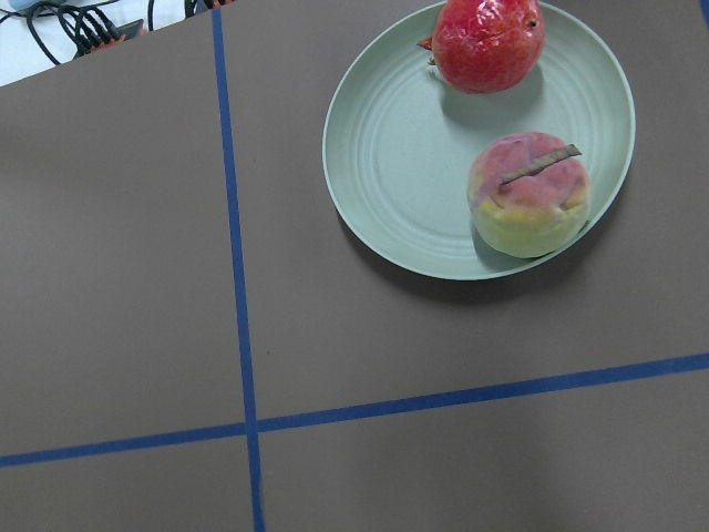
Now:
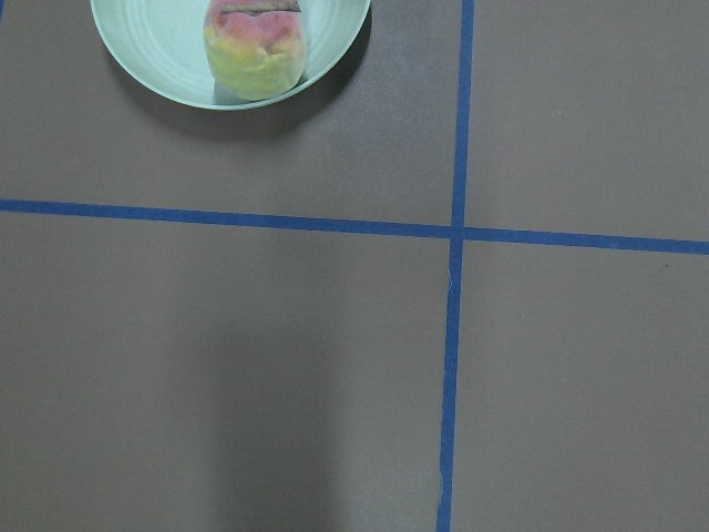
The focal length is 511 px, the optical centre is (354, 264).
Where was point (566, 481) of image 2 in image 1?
out of view
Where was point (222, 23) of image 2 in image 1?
[504, 194]
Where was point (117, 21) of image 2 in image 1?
[359, 210]
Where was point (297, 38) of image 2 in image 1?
[588, 183]
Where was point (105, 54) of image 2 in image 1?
[349, 243]
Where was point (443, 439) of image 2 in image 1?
out of view
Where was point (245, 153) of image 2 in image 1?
[529, 309]
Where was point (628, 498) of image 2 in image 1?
out of view
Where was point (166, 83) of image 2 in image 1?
[427, 259]
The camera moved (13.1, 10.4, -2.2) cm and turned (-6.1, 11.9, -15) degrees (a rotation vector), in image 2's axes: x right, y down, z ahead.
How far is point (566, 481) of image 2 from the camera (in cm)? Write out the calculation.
In image 1: out of view, so can't triangulate
Depth by eye ≈ 38.2 cm
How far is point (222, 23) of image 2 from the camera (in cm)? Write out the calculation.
In image 1: (504, 194)
Lens distortion: small
Without the rotation = (504, 194) rotated by (6.1, -11.9, 15) degrees = (416, 169)
Disparity in x = 416 − 222 = 194 px
Pixels from centre = 416 − 354 = 62 px
Depth = (focal length × move right − pixels from centre × move ahead) / disparity = (511 × 13.1 − 62 × (-2.2)) / 194 = (6694.1 − (-136.4)) / 194 = 6830.5 / 194 = 35.2 cm
